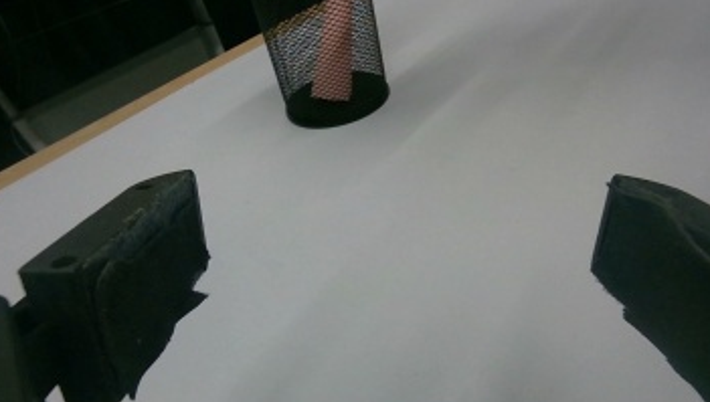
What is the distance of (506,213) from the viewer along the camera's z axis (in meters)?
0.22

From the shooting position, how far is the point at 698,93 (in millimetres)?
261

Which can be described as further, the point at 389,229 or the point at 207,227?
the point at 207,227

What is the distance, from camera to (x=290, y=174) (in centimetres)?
28.7

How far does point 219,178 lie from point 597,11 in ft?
1.17

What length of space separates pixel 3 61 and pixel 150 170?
147.8 cm

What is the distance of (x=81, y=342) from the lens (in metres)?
0.07

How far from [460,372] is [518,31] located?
334 mm

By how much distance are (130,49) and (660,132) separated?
6.045ft

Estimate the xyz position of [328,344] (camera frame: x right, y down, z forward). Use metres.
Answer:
(-0.011, 0.059, 0.179)

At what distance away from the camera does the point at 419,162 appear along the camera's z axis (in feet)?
0.87

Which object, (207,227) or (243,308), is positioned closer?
(243,308)

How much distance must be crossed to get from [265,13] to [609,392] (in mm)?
274

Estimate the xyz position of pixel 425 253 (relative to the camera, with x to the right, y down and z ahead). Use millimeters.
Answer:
(34, 25, 207)

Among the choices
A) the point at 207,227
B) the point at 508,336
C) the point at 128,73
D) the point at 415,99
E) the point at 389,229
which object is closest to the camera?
the point at 508,336

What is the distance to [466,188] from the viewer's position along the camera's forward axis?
0.24 m

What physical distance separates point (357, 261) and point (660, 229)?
151mm

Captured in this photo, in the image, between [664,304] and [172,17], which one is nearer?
[664,304]

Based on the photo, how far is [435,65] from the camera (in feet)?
1.21

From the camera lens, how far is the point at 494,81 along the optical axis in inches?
12.79

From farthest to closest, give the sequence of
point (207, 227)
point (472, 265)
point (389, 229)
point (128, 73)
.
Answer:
point (128, 73), point (207, 227), point (389, 229), point (472, 265)

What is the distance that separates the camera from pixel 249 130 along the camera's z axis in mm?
350

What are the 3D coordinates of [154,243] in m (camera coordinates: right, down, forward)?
(-0.035, 0.008, 0.078)
